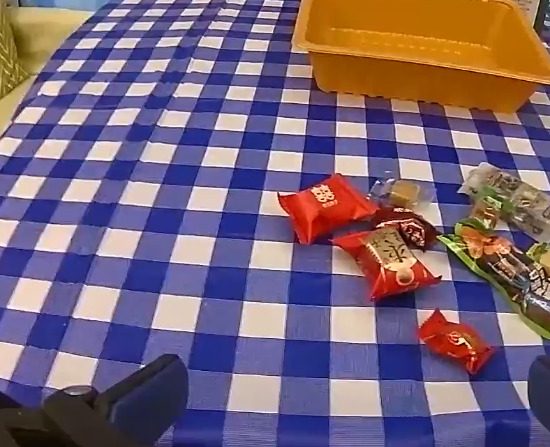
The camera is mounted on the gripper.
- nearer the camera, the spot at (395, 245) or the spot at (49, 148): the spot at (395, 245)
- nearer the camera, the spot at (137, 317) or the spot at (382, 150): the spot at (137, 317)
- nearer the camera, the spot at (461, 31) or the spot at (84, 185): the spot at (84, 185)
